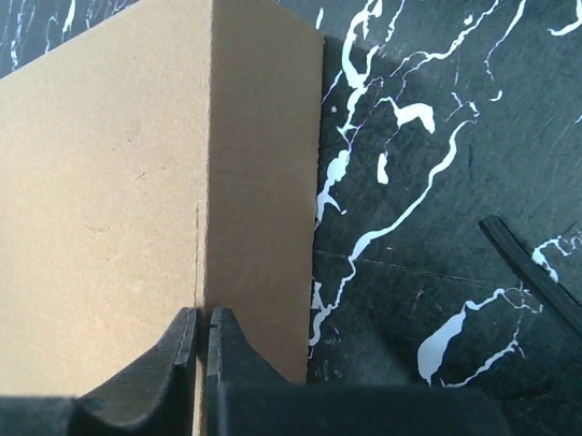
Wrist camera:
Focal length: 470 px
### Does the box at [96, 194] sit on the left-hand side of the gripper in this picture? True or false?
true

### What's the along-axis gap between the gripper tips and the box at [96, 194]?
6.8 cm

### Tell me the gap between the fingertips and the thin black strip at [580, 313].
10.4 cm

